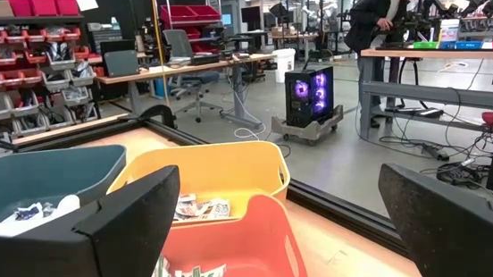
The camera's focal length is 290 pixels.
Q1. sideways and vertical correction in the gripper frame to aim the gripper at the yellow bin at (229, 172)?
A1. Left by 4.1 centimetres and down by 16.7 centimetres.

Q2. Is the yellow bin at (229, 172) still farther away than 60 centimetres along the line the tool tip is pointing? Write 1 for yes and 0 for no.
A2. 0

